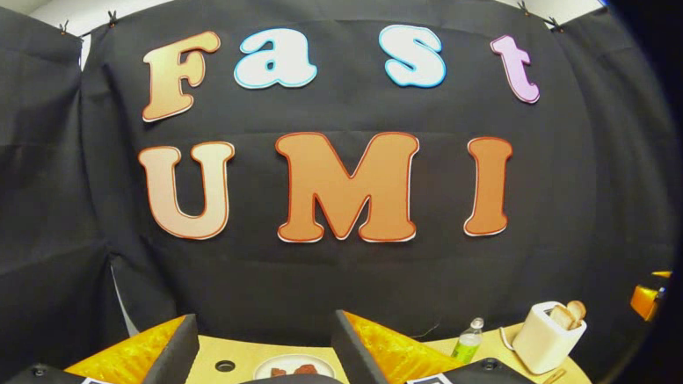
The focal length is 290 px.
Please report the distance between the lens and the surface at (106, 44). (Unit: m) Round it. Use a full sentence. Relative to the camera, the surface at (106, 44) sits at a depth of 0.62 m.
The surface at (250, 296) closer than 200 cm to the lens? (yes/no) Yes
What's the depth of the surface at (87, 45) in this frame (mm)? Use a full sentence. Looking through the camera, the surface at (87, 45) is about 589 mm away.
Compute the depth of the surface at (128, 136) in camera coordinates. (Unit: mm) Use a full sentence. The estimated depth of the surface at (128, 136) from the camera is 688 mm.
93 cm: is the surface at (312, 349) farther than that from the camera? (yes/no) No
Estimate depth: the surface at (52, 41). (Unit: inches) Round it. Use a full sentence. The depth of the surface at (52, 41) is 16 in.
